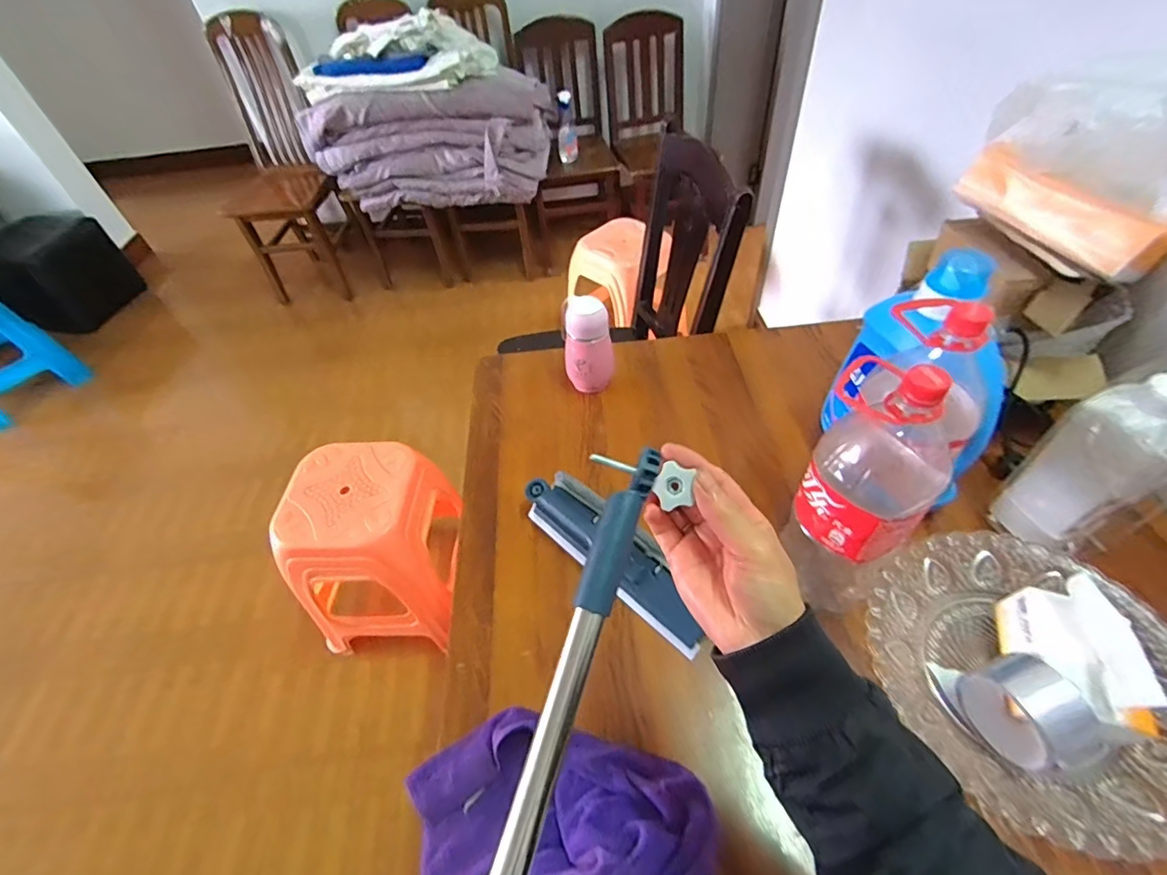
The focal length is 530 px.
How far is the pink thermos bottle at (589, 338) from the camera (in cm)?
82.9
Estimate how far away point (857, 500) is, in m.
0.457
